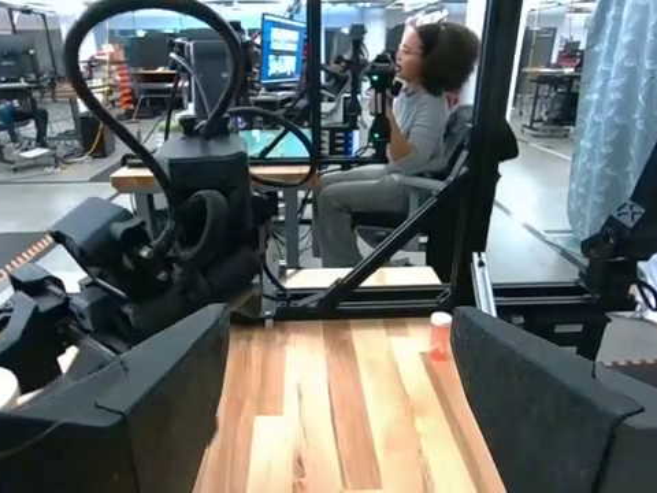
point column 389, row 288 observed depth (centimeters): 75.7
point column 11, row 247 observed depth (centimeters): 299.6
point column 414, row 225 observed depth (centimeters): 66.6
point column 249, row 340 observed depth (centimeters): 65.3
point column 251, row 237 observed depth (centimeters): 28.8
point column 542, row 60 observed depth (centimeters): 511.0
